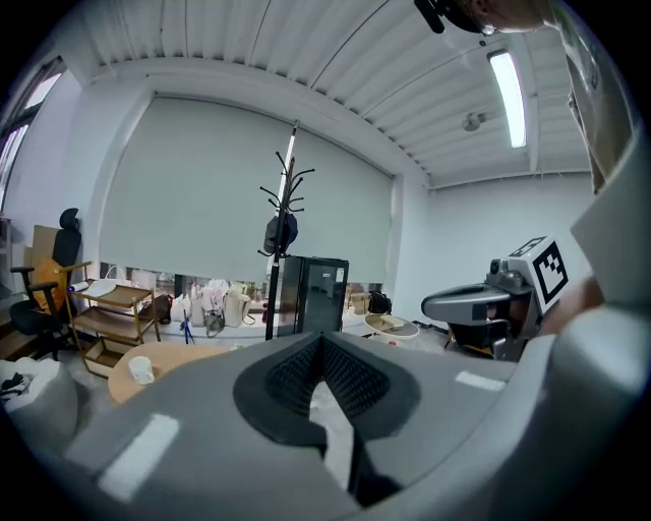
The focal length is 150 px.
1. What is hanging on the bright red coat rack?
The rack is black; a dark cap or bag hangs on it.
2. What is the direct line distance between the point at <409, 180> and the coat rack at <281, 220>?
approx 2.44 m
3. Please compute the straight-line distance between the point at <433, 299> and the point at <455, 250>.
Close to 3.07 m.
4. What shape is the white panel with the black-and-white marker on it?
The panel with the marker looks roughly square.
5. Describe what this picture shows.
A wide-angle view from a gripper shows a white room with large pale window blinds, a coat rack, a dark glass-fronted cabinet, a wooden cart, an office chair and another gripper-like device with a marker on it.
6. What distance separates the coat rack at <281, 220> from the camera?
Somewhere near 0.97 m.
